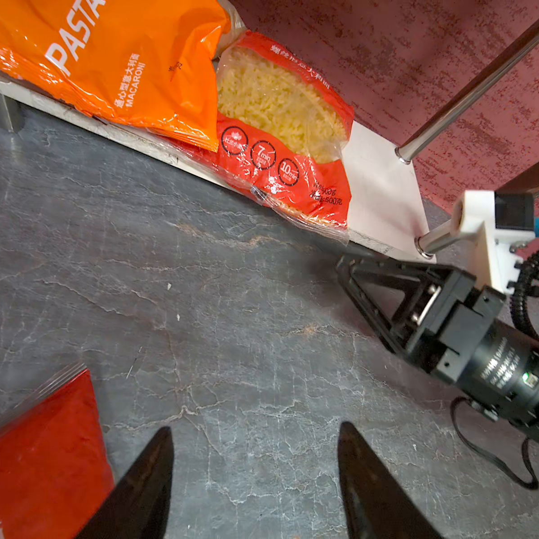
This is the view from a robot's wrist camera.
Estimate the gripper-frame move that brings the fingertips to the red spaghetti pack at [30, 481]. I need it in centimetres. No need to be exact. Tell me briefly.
12 centimetres left, 8 centimetres down and 4 centimetres forward.
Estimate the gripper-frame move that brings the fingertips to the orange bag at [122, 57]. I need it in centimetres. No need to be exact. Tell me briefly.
10 centimetres left, 12 centimetres up and 21 centimetres forward.
